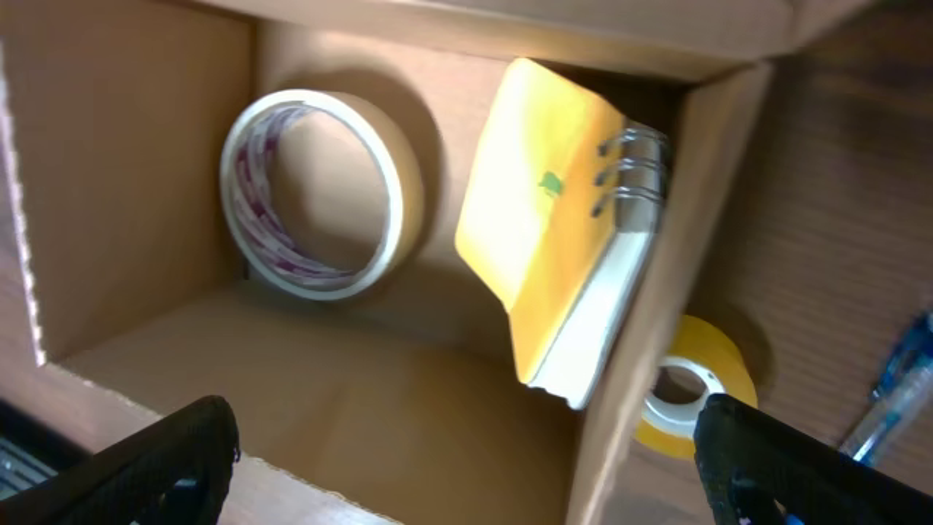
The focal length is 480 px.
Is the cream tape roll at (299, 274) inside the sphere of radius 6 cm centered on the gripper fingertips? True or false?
False.

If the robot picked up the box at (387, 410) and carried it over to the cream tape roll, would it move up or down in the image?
Up.

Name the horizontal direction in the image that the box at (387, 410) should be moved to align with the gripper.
Right.

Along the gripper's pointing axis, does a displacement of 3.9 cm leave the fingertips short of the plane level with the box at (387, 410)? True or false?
True.

